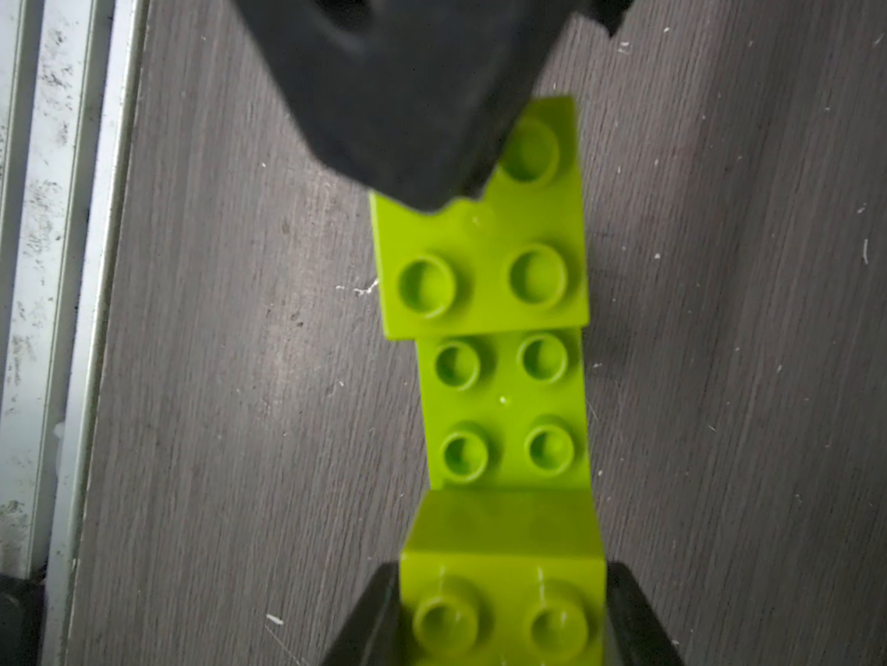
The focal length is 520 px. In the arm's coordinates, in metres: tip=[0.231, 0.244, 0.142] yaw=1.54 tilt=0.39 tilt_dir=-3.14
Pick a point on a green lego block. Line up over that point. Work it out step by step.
Green lego block: at (502, 400)
Going straight down, the gripper lands at: (515, 588)
Gap right in the image ≈ -0.003 m
Gap up in the image ≈ 0.031 m
Image right, in the arm's axes = (cos(yaw), sin(yaw)) = (cos(1.54), sin(1.54)) = (0.031, 1.000)
Image up, in the arm's axes = (-sin(yaw), cos(yaw)) = (-1.000, 0.031)
Move = gap right × image right + gap up × image up = -0.003 × (0.031, 1.000) + 0.031 × (-1.000, 0.031) = (-0.031, -0.002) m
New position = tip + move = (0.231, 0.244) + (-0.031, -0.002) = (0.200, 0.242) m
Length of the move = √((-0.031)² + (-0.002)²) = 0.031 m
Lined up before the move (within 0.02 m)? 0.031 ≥ 0.02, so no
